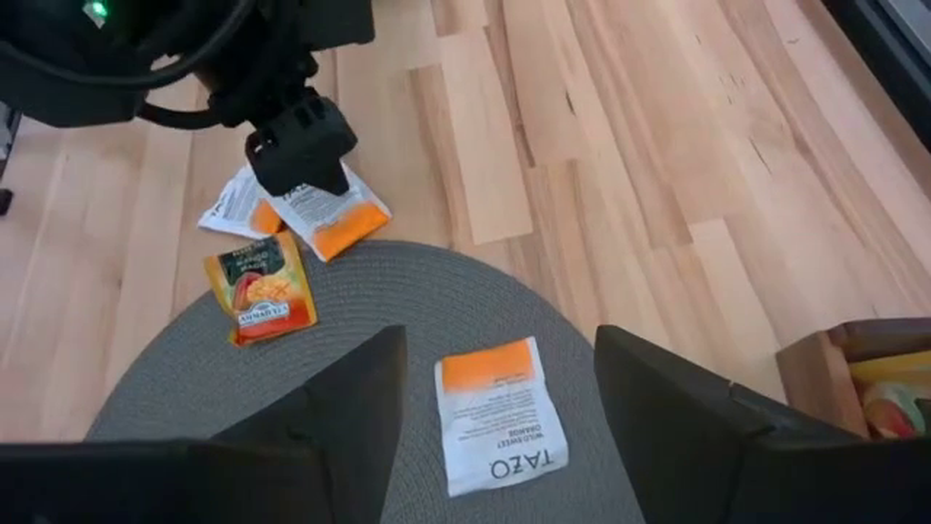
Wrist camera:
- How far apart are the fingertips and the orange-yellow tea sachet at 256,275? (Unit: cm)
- I estimate 27.3 cm.
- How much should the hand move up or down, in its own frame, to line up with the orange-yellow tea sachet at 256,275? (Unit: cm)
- The gripper should go 6.9 cm down.
